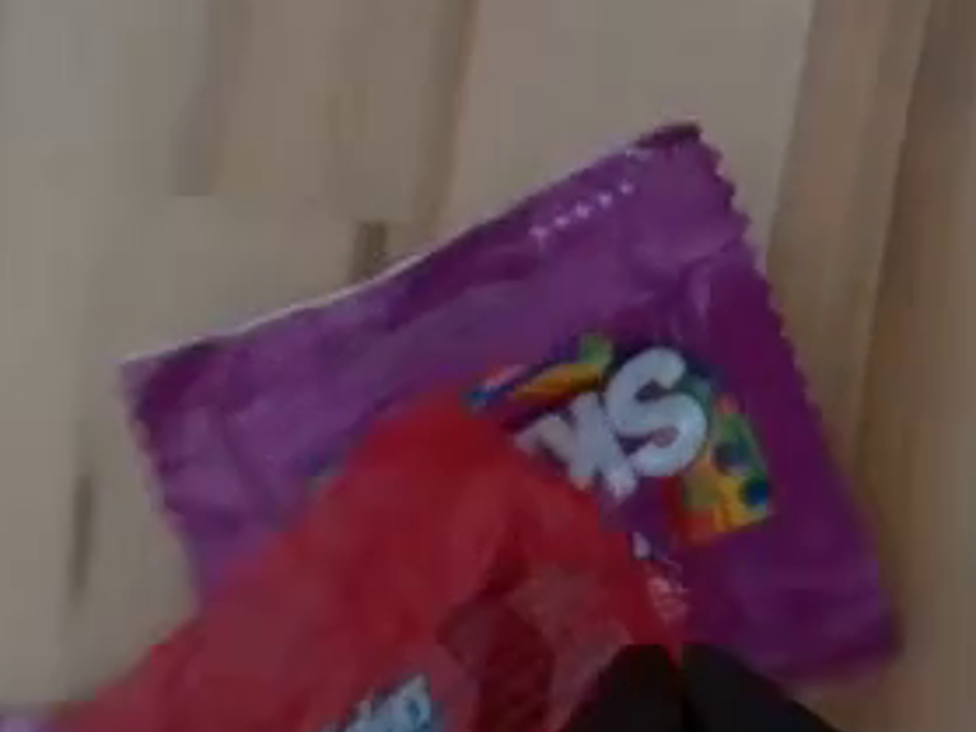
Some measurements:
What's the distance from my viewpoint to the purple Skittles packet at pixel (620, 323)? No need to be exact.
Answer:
In this image, the depth of the purple Skittles packet at pixel (620, 323) is roughly 0.14 m.
